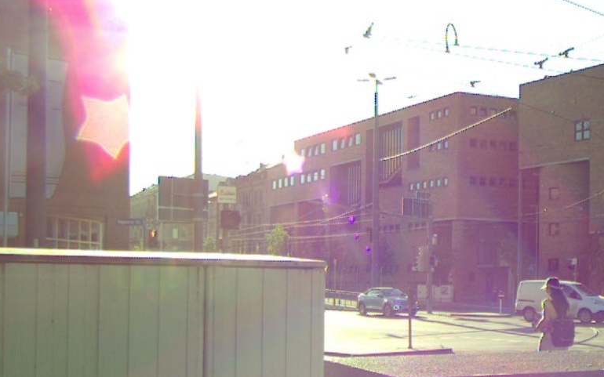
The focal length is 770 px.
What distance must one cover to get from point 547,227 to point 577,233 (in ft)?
9.90

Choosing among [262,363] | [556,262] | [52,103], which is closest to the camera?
[262,363]

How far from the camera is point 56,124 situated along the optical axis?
2796cm

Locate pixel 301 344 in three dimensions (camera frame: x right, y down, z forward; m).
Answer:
(0.00, 3.75, 19.08)

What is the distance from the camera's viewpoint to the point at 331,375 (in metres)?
12.6

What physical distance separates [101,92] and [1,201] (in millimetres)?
4951

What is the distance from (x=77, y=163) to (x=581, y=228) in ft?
181

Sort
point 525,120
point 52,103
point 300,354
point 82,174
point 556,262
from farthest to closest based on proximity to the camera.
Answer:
1. point 525,120
2. point 556,262
3. point 82,174
4. point 52,103
5. point 300,354

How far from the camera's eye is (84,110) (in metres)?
28.4

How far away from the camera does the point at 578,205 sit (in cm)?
7122

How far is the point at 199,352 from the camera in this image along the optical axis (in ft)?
56.3

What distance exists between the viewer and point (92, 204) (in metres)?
28.1

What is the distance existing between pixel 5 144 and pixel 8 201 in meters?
4.81

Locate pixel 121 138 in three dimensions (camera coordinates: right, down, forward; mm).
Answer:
(-6336, -1637, 28768)

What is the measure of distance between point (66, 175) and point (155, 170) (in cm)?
566

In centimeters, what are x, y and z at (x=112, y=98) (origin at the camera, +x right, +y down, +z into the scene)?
(-663, -297, 2878)

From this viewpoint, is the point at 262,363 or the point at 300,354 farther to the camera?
the point at 300,354

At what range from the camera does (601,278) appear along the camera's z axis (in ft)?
197

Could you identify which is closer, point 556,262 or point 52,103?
point 52,103

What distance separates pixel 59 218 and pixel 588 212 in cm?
5282

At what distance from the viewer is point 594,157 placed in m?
68.6

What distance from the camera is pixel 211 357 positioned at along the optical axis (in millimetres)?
15084
